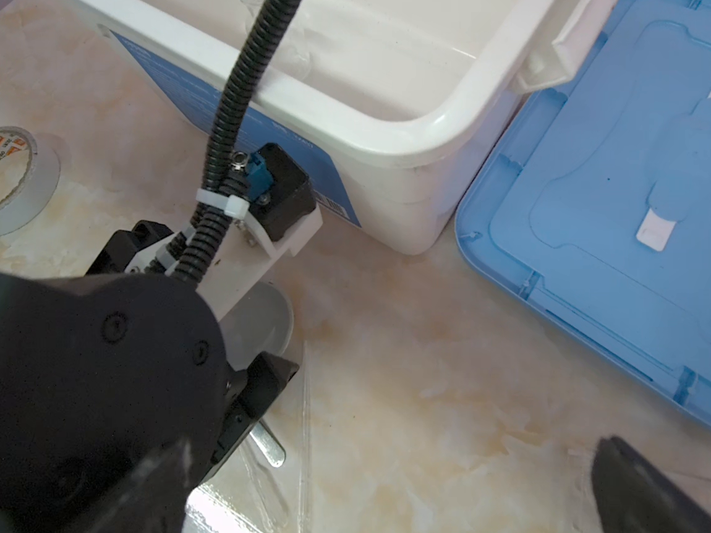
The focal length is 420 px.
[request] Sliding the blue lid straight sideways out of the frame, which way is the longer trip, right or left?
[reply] left
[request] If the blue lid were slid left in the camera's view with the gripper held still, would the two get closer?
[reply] yes
